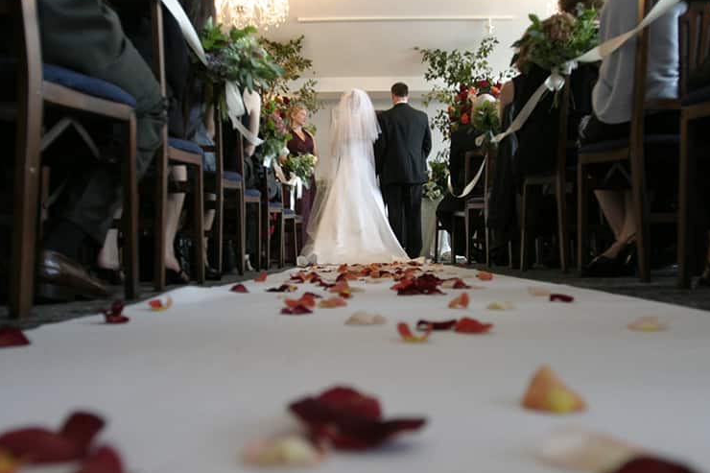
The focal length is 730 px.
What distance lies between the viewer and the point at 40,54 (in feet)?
4.82

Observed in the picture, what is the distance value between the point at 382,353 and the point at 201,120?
248 centimetres

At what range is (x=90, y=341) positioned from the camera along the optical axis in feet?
3.44

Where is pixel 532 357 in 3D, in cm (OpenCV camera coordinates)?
(21, 15, 87)

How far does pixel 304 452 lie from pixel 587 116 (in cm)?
290

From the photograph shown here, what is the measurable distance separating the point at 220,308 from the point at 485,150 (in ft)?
12.2

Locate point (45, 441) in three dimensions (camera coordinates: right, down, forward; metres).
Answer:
(-0.19, 0.12, 0.44)

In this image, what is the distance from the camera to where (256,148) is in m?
4.70

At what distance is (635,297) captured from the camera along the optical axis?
174 centimetres

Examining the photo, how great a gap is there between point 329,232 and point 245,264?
2.81 m

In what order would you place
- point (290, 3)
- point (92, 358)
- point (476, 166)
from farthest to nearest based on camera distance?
point (290, 3) > point (476, 166) > point (92, 358)

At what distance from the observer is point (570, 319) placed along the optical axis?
127cm

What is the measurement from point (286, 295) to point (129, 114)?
600mm

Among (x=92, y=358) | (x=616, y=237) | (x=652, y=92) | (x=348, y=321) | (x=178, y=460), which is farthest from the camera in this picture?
(x=616, y=237)

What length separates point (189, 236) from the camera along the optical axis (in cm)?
340

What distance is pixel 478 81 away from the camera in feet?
22.5

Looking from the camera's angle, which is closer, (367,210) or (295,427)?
(295,427)

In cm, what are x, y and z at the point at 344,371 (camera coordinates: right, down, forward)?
(-1, 15, 79)

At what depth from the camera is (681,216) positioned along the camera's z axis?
202 centimetres

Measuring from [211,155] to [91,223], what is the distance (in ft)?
4.96

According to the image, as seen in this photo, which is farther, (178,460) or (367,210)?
(367,210)

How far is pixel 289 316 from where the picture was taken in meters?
1.40
